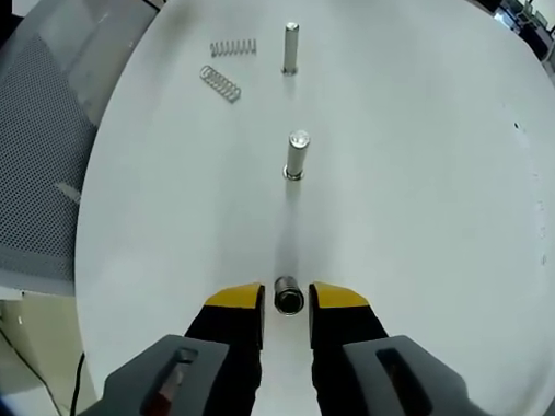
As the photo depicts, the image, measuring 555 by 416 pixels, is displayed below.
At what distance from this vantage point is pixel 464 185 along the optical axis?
18.3 cm

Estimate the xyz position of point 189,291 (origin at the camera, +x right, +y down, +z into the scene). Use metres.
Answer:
(-0.068, 0.067, 0.164)

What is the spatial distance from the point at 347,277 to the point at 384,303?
0.042 meters

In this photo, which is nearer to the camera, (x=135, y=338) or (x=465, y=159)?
(x=135, y=338)

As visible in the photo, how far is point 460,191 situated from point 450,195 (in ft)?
0.056

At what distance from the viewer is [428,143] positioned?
0.191 meters

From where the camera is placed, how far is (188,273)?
16.8cm

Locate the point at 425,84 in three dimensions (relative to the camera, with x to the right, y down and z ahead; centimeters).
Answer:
(17.9, -14.3, 20.8)

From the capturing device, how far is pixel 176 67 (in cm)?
20.9

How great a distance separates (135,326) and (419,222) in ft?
0.868

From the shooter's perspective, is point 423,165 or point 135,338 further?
point 423,165

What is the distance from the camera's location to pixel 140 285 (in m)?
0.164

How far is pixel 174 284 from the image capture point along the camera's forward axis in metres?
0.165

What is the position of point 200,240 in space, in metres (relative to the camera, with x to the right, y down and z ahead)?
(-0.059, 0.026, 0.173)

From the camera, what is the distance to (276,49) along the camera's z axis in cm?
21.3

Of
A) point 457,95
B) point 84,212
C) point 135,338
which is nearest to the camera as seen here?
point 135,338

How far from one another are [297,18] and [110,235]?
33.4 centimetres

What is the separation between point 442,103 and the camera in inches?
7.99

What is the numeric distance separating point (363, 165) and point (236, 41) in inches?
7.97

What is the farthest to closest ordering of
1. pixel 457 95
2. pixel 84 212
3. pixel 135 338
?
pixel 457 95, pixel 84 212, pixel 135 338

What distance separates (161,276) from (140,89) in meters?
0.202

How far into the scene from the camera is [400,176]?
0.603 feet
